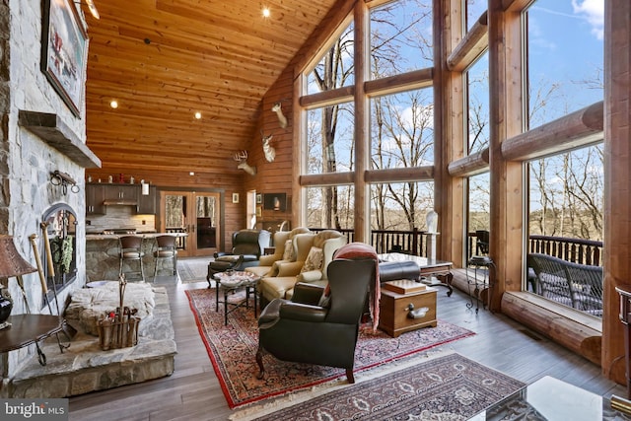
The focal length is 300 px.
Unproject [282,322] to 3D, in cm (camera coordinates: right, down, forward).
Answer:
(-27, 91, 242)

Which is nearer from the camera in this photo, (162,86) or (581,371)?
(581,371)

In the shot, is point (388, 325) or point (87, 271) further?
point (87, 271)

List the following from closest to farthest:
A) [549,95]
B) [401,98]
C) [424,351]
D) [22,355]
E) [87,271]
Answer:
[22,355]
[424,351]
[549,95]
[87,271]
[401,98]

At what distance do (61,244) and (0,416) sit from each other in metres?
1.86

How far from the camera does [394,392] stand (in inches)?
89.0

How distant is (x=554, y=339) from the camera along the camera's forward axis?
313cm

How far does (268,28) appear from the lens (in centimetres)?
700

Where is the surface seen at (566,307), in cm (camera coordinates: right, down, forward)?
(284, 109, 340)

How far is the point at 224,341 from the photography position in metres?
3.15

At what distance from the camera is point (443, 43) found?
19.5ft

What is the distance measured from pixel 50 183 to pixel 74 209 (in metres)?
1.15

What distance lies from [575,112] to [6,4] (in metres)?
4.72

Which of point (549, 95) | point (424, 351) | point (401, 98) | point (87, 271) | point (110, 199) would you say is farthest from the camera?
point (110, 199)

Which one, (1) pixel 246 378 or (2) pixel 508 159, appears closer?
(1) pixel 246 378

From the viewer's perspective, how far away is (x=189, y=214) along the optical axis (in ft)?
30.8

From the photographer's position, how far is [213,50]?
6918mm

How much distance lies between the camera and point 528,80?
404cm

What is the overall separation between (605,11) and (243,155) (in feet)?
27.1

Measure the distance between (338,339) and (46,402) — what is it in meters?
2.06

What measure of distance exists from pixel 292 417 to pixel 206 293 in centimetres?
349

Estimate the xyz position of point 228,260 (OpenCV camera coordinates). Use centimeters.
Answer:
(-156, 90, 536)

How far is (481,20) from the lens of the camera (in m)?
4.52
